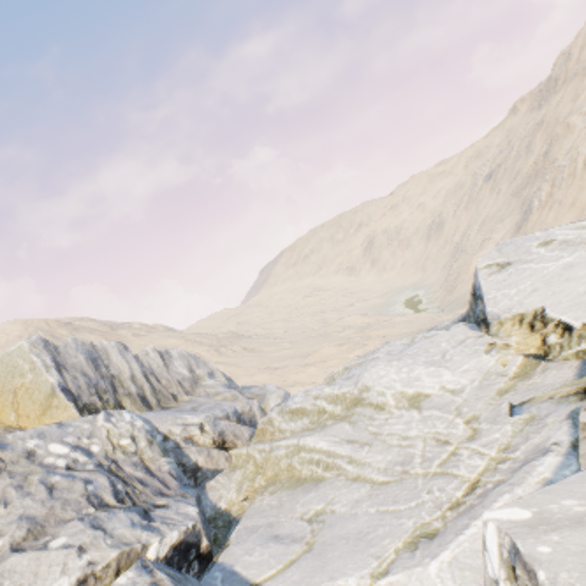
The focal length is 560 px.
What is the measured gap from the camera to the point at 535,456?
8628 mm

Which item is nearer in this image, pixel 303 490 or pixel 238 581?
pixel 238 581

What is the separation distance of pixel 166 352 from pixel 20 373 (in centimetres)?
967

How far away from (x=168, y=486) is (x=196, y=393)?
13.2 m

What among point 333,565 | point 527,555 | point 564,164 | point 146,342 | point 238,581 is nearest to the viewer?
point 527,555

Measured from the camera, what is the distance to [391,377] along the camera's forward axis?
13211 mm

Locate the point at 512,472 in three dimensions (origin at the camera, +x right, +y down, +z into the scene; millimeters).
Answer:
(3115, 2632, 8602)

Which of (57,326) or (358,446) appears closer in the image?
(358,446)

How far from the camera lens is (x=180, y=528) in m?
9.86

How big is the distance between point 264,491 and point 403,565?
21.7 ft

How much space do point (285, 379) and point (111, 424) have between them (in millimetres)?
38391

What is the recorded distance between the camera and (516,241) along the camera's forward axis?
15.0m

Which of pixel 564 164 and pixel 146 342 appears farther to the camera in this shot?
pixel 564 164

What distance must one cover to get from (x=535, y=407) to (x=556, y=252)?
474 centimetres

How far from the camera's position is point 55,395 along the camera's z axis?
18.2m

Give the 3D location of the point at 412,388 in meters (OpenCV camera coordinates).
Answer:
(2.47, 2.08, 12.48)

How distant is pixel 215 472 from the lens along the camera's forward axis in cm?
1631

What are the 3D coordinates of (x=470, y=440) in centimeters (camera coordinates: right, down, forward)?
(293, 254, 997)

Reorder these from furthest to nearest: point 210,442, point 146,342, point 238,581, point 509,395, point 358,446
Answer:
1. point 146,342
2. point 210,442
3. point 358,446
4. point 509,395
5. point 238,581

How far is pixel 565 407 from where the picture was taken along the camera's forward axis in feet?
31.2

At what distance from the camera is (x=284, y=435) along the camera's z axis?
15.6 m

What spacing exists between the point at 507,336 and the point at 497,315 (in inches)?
30.5

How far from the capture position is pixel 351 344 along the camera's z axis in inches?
2239
